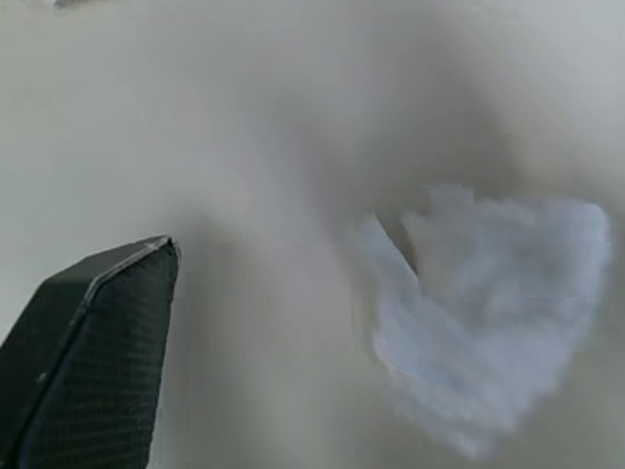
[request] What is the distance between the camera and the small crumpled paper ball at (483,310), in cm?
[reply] It's roughly 12.8 cm from the lens.
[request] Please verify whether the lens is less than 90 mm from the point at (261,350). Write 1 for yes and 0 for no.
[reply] 0
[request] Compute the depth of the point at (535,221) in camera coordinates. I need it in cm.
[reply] Roughly 13.5 cm.
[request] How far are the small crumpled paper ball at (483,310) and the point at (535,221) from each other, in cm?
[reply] My estimate is 2.2 cm.
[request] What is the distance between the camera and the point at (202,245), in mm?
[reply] Roughly 126 mm.
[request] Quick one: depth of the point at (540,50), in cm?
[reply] About 15.8 cm from the camera.
